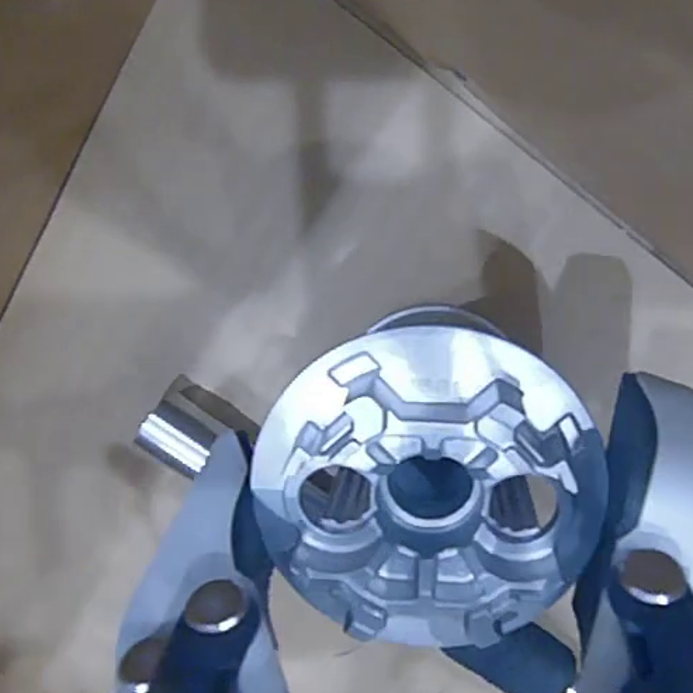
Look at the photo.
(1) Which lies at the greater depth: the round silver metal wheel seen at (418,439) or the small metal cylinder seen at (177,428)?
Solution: The small metal cylinder
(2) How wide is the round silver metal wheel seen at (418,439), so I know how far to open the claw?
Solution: 5.4 cm
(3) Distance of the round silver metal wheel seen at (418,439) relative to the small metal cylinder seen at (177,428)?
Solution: 7.5 cm
